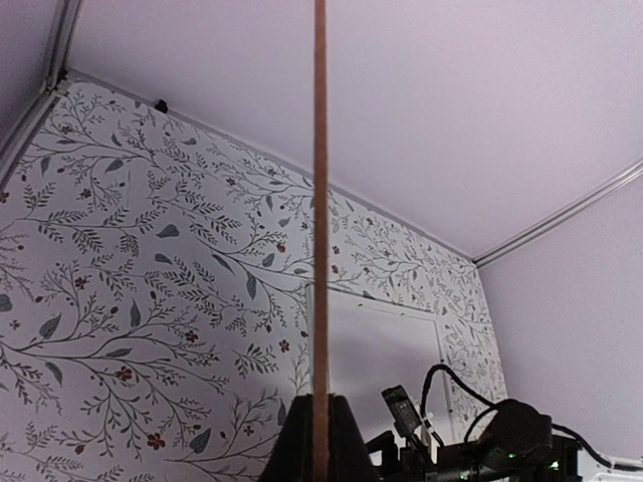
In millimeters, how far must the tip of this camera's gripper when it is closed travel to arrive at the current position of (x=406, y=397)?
271

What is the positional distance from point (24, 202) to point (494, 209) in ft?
3.124

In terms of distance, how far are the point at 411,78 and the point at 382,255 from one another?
1.125ft

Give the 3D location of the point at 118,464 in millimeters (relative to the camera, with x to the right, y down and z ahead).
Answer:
(-192, 219, 239)

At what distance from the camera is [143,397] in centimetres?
29.1

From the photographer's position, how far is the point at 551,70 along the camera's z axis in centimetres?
47.0

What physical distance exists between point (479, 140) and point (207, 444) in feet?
2.228

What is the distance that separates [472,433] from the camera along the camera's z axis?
598 millimetres

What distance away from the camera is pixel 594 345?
2.194 ft

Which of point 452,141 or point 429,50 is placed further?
point 452,141

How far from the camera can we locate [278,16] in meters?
0.404

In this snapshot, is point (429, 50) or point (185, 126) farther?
point (185, 126)

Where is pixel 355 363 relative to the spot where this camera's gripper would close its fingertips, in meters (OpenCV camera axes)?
(0.056, 0.142, 0.404)

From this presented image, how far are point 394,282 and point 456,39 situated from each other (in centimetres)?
45.7

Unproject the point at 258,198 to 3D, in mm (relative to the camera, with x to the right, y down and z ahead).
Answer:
(-94, -60, 533)

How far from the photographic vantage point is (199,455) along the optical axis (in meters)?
0.295

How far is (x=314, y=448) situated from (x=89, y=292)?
339 mm

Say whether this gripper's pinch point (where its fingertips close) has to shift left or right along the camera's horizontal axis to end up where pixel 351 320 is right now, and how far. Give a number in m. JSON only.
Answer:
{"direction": "right", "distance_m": 0.052}

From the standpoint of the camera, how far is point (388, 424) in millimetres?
478

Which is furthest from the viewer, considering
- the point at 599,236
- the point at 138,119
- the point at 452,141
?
the point at 599,236

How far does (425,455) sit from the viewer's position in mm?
301

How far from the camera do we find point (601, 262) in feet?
2.356

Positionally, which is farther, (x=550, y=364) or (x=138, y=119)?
(x=550, y=364)

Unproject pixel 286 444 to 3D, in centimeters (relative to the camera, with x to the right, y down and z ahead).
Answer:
(-0.7, 4.6, 6.7)

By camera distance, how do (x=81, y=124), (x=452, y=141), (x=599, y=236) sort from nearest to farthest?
(x=81, y=124)
(x=452, y=141)
(x=599, y=236)

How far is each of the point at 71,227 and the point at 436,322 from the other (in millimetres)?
681

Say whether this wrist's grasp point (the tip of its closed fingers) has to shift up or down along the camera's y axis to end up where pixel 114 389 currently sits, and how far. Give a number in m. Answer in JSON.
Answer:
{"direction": "down", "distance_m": 0.100}
